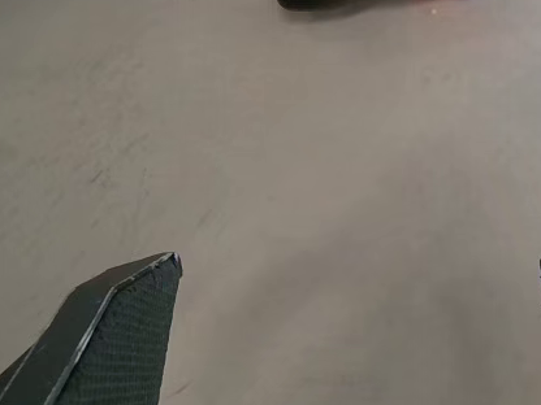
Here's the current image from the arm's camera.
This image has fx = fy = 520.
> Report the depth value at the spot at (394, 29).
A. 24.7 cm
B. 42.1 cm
A
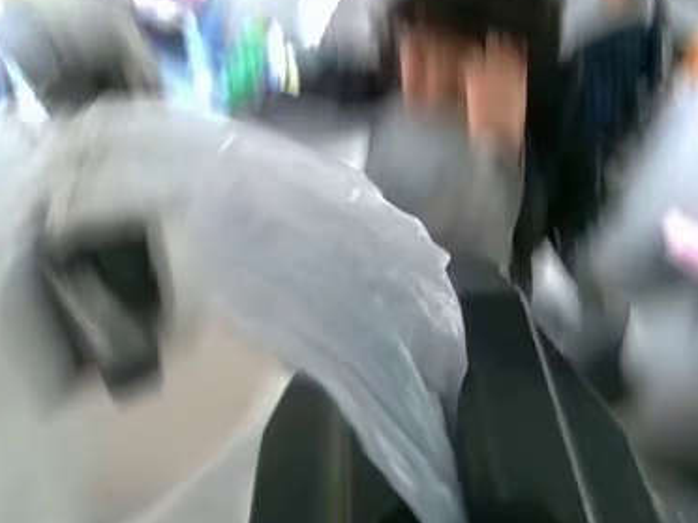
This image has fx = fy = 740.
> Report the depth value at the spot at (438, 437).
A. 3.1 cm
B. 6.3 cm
B
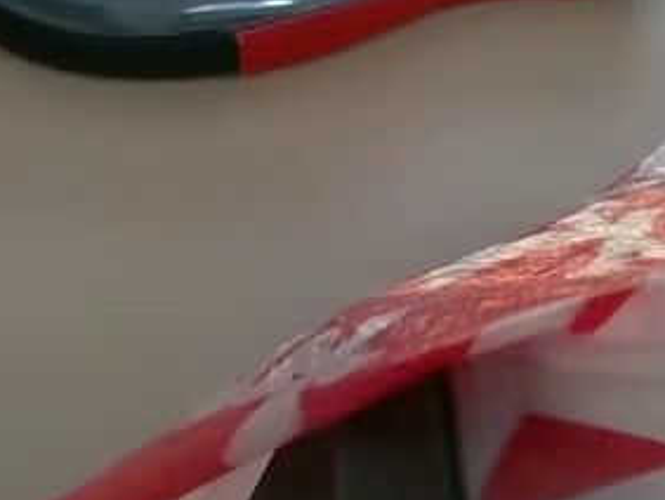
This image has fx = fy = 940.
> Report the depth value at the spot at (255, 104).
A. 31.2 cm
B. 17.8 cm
A
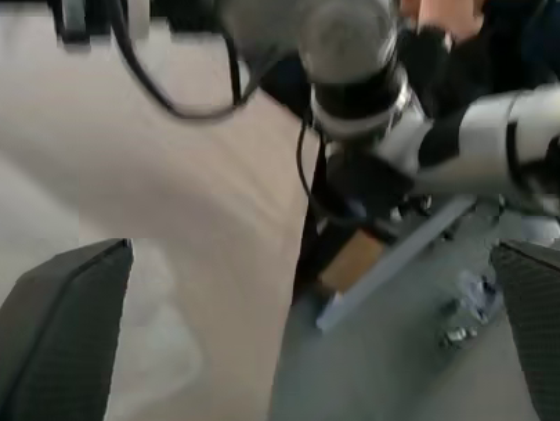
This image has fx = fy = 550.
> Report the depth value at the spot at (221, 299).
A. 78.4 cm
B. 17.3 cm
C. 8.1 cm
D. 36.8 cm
D
